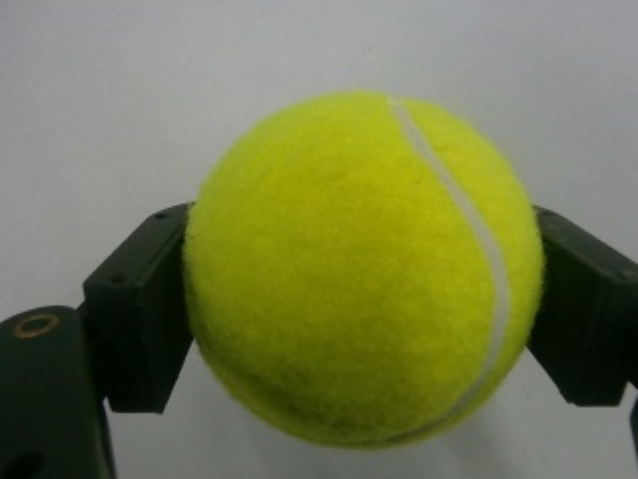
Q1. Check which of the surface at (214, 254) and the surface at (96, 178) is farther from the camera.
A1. the surface at (96, 178)

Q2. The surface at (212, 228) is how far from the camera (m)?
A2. 0.071 m

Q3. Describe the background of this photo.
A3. The background is a plain, smooth, light grey surface.

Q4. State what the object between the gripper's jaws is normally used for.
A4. It is normally hit back and forth with rackets in a game of tennis.

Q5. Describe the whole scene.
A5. A bright yellow-green tennis ball with a curved white seam fills the middle of the view. It sits between the two dark jaws of a gripper, one on each side. Behind it is a plain, pale grey background.

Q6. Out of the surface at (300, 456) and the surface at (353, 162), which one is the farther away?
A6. the surface at (300, 456)

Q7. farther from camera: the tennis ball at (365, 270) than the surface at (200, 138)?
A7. no

